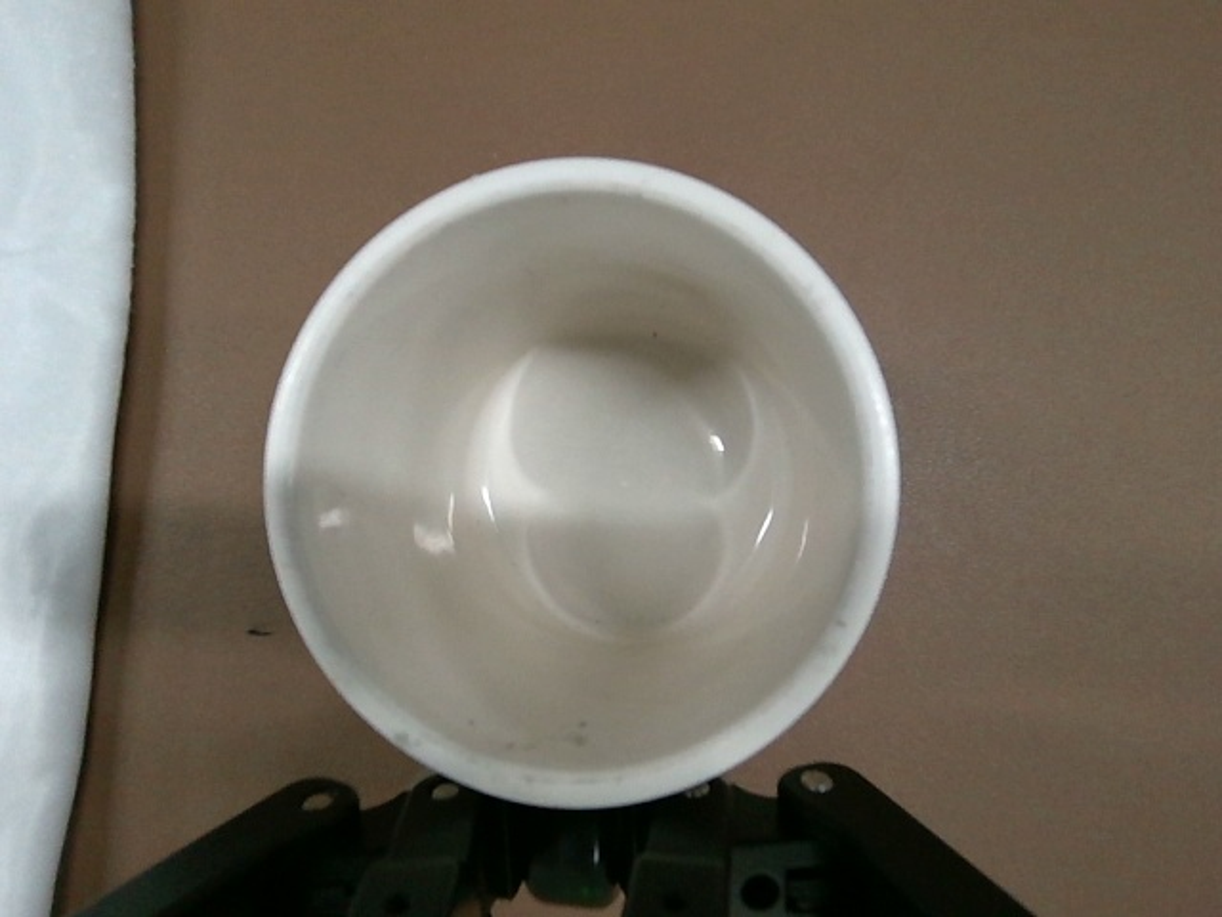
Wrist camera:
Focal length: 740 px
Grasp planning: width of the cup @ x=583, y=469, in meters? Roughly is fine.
Roughly 0.09 meters
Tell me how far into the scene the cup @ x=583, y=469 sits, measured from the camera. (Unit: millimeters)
Roughly 188 millimeters
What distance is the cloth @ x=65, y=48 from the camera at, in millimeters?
Roughly 199 millimeters
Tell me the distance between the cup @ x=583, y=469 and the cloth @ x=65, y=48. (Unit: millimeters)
Roughly 182 millimeters
